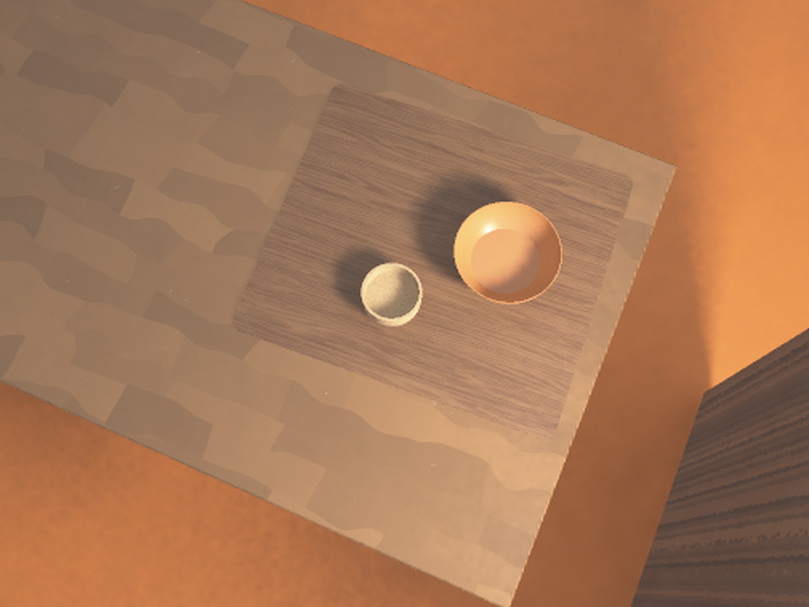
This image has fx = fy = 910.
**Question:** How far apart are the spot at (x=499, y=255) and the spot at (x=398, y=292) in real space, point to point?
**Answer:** Approx. 14.2 centimeters.

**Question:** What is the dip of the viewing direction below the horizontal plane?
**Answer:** Approx. 73°.

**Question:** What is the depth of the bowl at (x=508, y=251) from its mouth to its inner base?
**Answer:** Approx. 3.4 centimeters.

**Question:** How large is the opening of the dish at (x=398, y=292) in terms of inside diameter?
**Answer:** Approx. 7.1 centimeters.

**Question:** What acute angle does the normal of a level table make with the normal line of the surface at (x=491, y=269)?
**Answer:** Approx. 0°.

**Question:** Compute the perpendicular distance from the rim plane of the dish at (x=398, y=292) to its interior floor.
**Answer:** Approx. 2.2 centimeters.

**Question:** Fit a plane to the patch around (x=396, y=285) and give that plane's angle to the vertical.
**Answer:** Approx. 90°.

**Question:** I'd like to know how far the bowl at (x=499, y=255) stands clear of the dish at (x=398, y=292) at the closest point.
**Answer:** Approx. 5.0 centimeters.

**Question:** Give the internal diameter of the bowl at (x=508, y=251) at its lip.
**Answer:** Approx. 13.6 centimeters.

